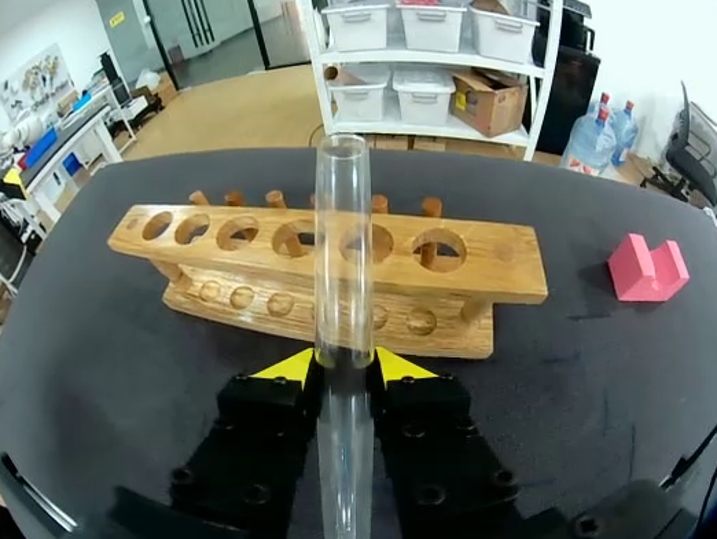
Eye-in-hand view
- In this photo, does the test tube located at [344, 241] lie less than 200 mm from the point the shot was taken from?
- Yes.
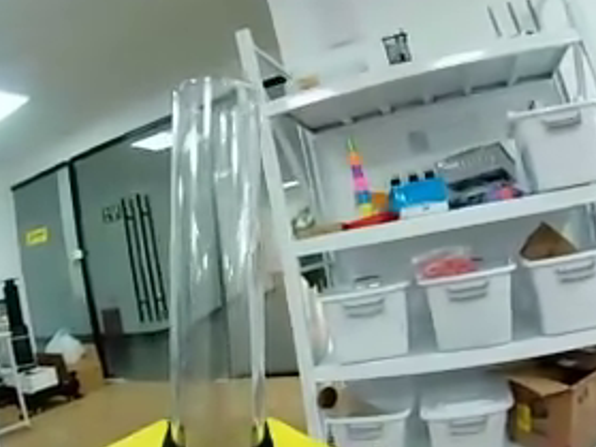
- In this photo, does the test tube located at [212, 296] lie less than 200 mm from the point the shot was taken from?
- Yes.
